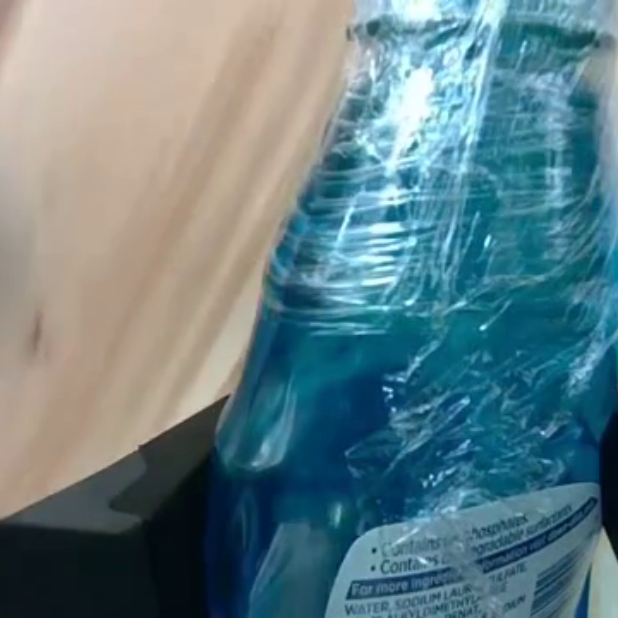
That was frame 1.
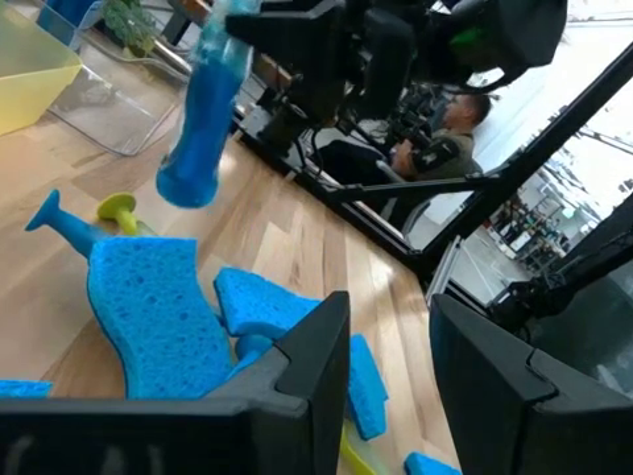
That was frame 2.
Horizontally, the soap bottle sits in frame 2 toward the left.
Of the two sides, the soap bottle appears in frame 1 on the right.
